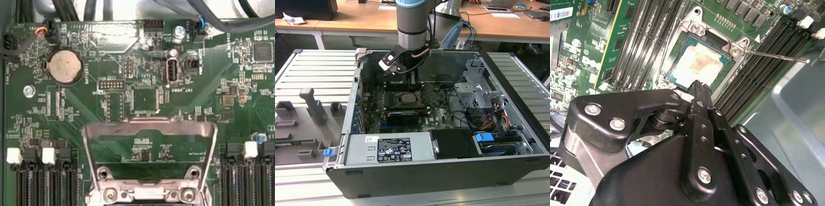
I'd like the distance from the camera to the circuit board at <120, 91>. (in centimetres) Roughly is fine. -> 21 cm.
How far is pixel <211, 89> from me, looking through this camera in centimetres? Roughly is fine. -> 21 cm.
I need to know: is pixel <66, 23> over 33 cm from the camera? Write 1 for yes and 0 for no. -> 0
